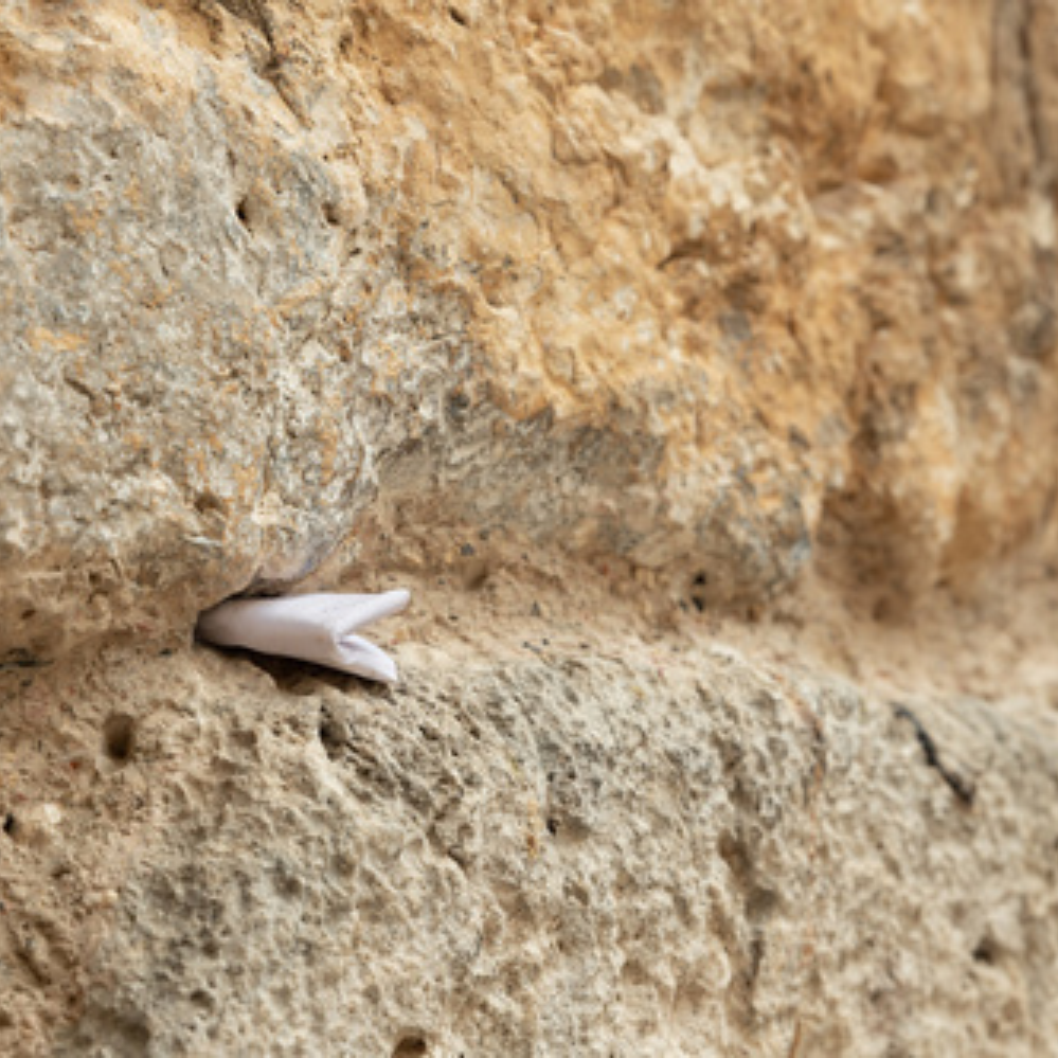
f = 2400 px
Operator: How far away does the folded paper note near (309,627) sit from the point where this was shot? Reply in plain English.
Robot: Close to 410 millimetres.
